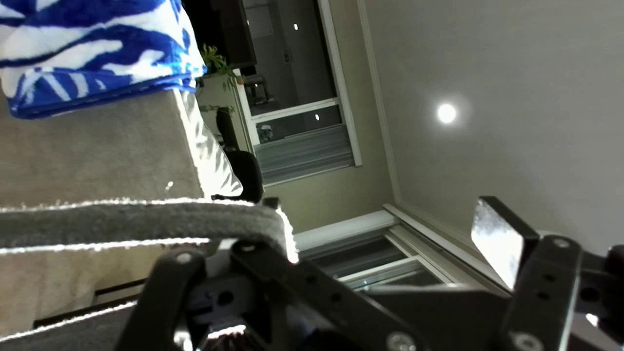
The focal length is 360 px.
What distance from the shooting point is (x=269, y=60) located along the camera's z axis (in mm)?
3857

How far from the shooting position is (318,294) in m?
0.086

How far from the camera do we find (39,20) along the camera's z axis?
2.405 ft

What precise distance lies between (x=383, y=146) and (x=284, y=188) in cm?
119.6

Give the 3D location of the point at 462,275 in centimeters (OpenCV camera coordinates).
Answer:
(106.2, 71.2, 257.0)

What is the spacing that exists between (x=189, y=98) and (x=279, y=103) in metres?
2.987

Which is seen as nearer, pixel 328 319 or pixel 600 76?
pixel 328 319

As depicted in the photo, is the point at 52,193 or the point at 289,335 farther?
the point at 52,193

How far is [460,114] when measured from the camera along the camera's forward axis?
2.574 meters

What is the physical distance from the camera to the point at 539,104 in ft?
6.224

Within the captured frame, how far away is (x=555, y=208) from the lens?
194.1cm

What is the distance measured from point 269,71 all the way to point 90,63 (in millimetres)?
3232

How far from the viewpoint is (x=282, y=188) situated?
3.874 m

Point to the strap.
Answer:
[121, 222]

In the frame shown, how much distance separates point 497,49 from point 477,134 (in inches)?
22.19

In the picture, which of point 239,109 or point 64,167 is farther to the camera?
point 239,109

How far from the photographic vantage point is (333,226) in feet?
12.235

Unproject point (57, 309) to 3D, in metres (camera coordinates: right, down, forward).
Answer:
(-1.071, 0.558, 1.493)
